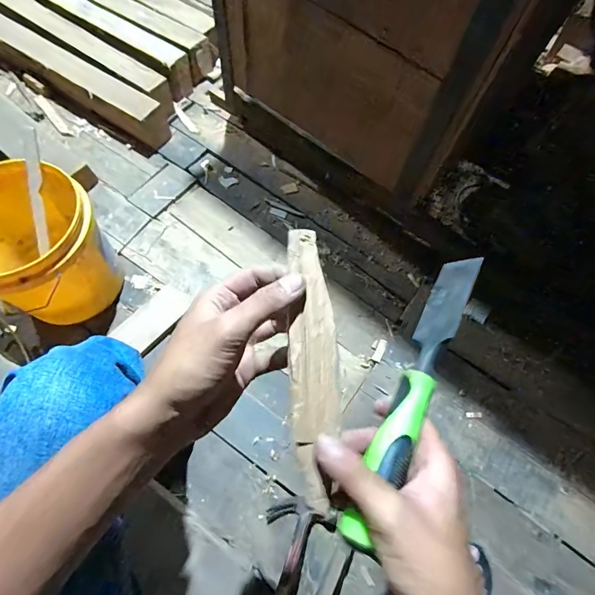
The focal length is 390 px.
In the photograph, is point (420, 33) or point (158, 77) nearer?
point (420, 33)

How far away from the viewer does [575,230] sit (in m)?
0.842

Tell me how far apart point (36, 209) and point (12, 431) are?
64.1 centimetres

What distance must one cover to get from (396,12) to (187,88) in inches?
24.68

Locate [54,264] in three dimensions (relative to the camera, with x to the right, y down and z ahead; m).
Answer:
(-0.427, -0.057, 0.692)

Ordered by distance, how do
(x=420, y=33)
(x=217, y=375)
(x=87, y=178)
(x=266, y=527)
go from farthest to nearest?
(x=87, y=178), (x=420, y=33), (x=266, y=527), (x=217, y=375)

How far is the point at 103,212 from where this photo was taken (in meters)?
0.997

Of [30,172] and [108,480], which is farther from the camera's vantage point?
[30,172]

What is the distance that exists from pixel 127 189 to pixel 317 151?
20.46 inches

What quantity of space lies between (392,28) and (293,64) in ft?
0.792

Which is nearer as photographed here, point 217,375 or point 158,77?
point 217,375

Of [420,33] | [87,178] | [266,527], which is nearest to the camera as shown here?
[266,527]

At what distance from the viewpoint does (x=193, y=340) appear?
0.264m

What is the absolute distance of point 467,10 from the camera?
2.652 feet

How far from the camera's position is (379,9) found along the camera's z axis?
0.849 metres

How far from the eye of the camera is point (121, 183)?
41.23 inches

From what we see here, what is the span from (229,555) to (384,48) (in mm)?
1062

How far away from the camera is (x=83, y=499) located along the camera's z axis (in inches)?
10.12

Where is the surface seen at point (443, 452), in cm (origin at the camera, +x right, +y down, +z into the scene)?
(10.3, 10.9, 27.7)

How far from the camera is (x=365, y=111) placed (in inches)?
38.66

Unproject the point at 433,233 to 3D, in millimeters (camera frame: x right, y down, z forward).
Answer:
(345, -163, 1001)

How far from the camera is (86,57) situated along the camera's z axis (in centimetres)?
109.7

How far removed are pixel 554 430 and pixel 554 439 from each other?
0.054 ft
